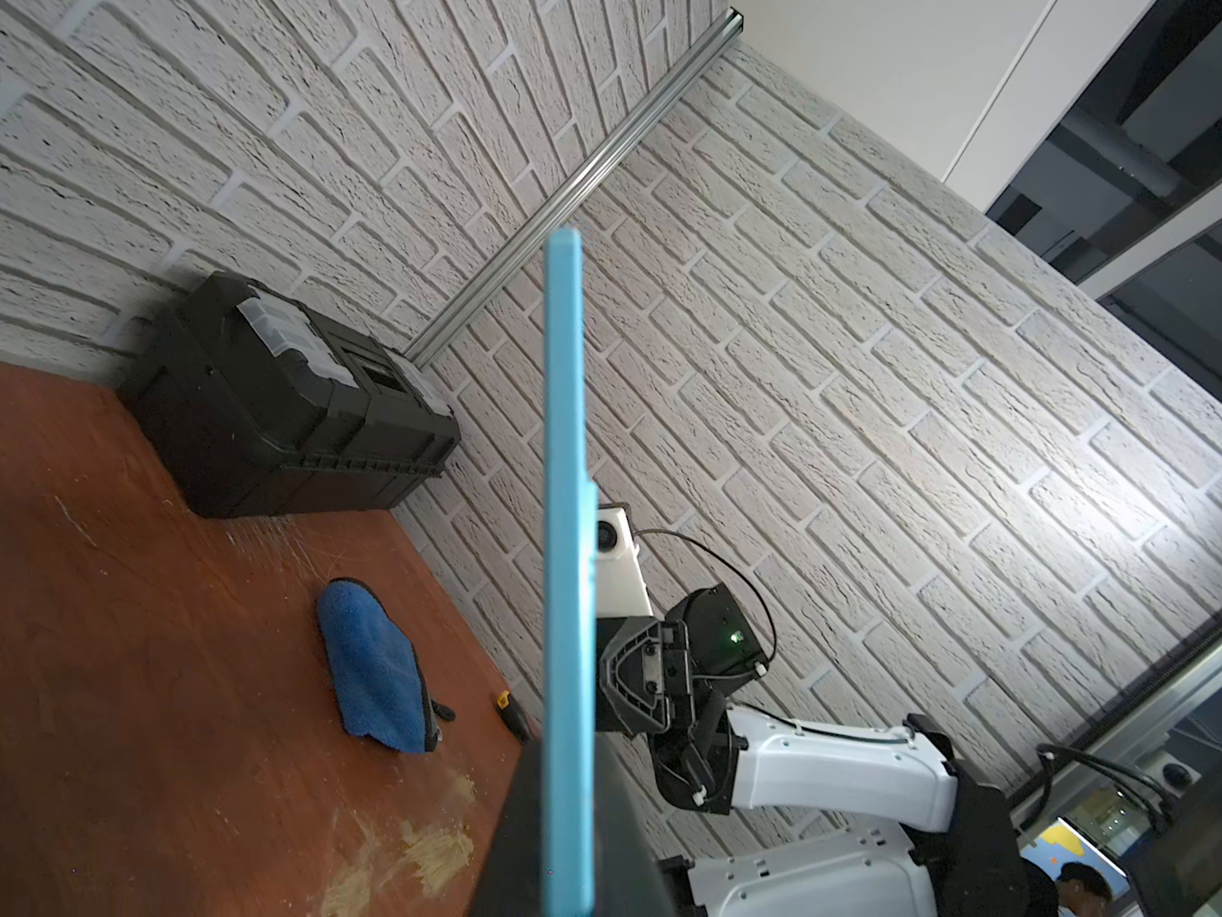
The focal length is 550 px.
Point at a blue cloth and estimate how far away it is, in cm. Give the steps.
Position in the image: (374, 663)
Edges: (352, 580), (396, 749)
Size in pixels = sqrt((396 - 352)^2 + (749 - 580)^2) = 175 px
Actual size ≈ 16.6 cm
Depth = focal length * actual size / size in pixels = 550 * 16.6 / 175 = 52.2 cm
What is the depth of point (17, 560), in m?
0.385
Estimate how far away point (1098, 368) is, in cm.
68.6
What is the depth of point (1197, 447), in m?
0.652
